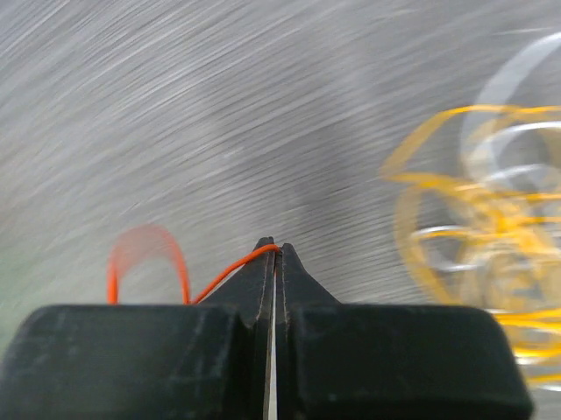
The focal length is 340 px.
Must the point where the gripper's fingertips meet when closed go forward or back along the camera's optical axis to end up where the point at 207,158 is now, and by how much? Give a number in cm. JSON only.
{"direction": "forward", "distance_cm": 3.1}

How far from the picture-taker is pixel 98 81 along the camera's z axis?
0.19m

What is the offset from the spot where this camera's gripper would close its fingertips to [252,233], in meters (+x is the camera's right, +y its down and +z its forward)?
(-0.013, -0.006, 0.030)

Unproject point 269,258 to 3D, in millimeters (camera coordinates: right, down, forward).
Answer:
(-4, 17, 121)

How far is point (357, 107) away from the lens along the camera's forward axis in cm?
15.4

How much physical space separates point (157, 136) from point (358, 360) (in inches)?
7.13

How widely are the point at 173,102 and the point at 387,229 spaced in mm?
127

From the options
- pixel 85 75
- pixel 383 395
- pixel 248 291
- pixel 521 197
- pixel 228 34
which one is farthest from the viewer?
pixel 85 75

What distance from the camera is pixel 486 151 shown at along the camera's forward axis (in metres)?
0.14

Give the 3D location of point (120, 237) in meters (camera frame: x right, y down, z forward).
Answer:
(-0.097, 0.017, 0.206)

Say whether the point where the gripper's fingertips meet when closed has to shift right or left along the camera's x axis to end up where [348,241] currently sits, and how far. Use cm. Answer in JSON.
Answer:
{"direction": "right", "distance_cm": 3.5}

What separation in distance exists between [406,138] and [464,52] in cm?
4.0

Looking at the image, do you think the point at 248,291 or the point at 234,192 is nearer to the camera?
the point at 248,291

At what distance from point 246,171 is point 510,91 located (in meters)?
0.12

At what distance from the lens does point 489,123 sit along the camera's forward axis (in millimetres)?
140

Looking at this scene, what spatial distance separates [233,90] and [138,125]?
0.199 ft

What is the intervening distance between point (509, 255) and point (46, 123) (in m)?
0.26

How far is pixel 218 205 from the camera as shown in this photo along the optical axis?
7.18 inches

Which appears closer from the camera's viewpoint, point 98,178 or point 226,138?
point 226,138

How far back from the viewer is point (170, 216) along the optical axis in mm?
193

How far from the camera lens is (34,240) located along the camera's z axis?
0.23 meters

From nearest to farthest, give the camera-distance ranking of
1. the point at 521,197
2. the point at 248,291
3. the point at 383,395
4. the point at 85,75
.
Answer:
the point at 383,395 → the point at 248,291 → the point at 521,197 → the point at 85,75

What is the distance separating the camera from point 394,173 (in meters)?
0.15

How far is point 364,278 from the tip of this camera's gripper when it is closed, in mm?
48

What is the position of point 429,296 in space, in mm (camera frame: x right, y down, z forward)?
(68, 40, 158)

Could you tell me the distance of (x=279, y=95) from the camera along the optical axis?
0.16 m

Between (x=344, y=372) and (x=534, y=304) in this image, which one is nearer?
(x=344, y=372)
